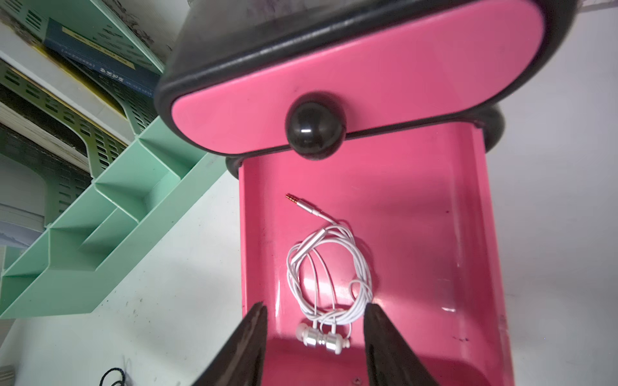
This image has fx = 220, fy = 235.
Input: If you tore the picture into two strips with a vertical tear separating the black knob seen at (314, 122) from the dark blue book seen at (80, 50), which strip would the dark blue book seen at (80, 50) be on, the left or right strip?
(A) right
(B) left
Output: B
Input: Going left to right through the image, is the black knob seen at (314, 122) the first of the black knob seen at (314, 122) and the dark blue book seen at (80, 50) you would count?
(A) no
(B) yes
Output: A
